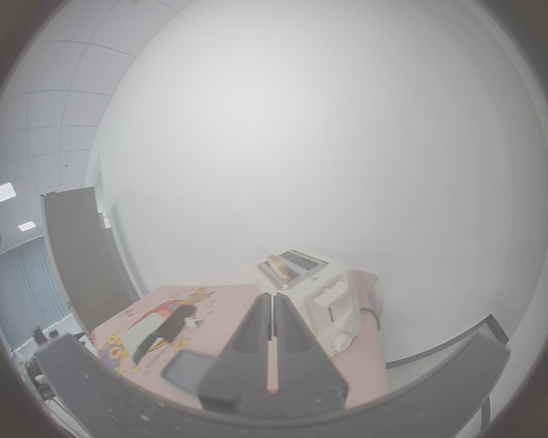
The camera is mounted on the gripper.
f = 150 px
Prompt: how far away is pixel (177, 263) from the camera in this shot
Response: 726 mm

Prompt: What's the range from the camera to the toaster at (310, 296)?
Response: 181 mm

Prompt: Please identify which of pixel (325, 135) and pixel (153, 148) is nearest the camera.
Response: pixel (325, 135)

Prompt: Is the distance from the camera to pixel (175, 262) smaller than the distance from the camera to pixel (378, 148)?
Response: no

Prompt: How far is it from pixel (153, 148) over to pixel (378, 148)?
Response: 993 mm

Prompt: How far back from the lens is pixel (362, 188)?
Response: 376 mm

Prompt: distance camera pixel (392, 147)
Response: 323 mm

